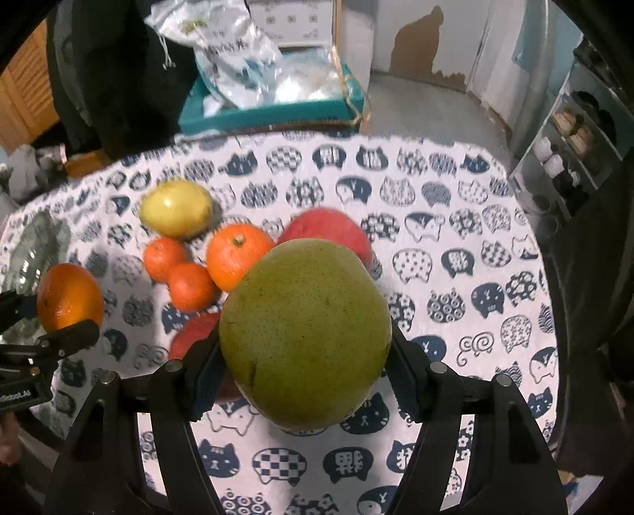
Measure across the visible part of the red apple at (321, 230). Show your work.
True span ≈ 6.0 cm
Edges: (291, 221), (370, 245)
Apparent span = √((370 − 291)² + (245 − 221)²) = 83 px
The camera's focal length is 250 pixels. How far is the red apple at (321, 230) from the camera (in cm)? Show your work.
Distance from the camera = focal length × true span ÷ apparent span = 250 × 6.0 ÷ 83 = 18.1 cm
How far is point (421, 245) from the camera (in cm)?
23.0
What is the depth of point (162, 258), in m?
0.19
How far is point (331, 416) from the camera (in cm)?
7.4
